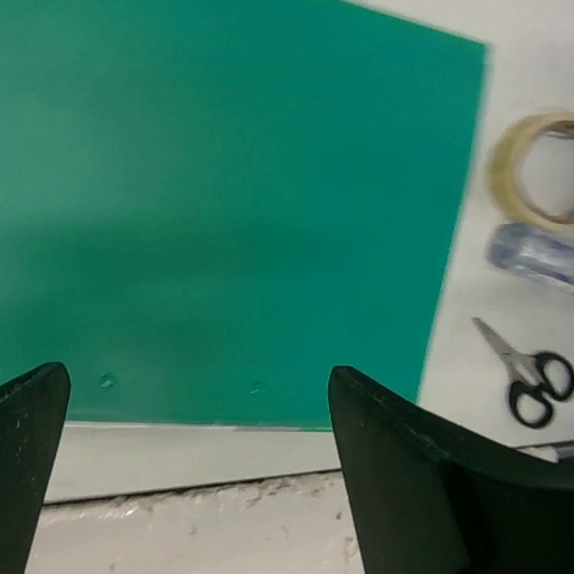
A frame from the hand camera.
(1) How far ahead of your fingertips is the green board at (x=172, y=205), counting only the way the gripper faces?
Solution: 13.2 centimeters
(2) How far apart sideways are the gripper tips and the green board at (x=172, y=205), and in what direction?
Solution: left by 1.9 centimeters
